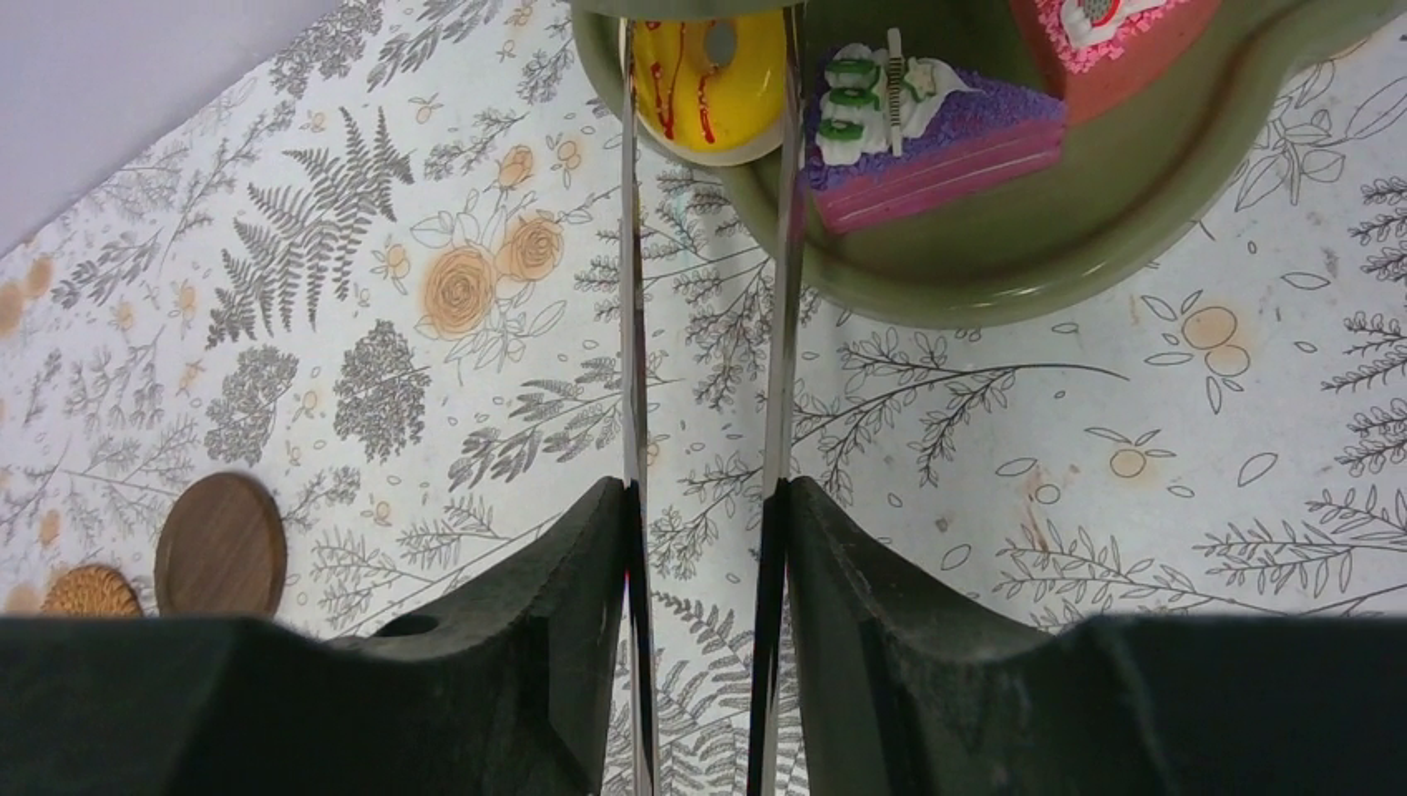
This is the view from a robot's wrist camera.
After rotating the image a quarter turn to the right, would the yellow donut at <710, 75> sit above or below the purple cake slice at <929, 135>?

above

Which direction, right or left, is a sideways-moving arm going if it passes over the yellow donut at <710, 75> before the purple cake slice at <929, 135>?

right

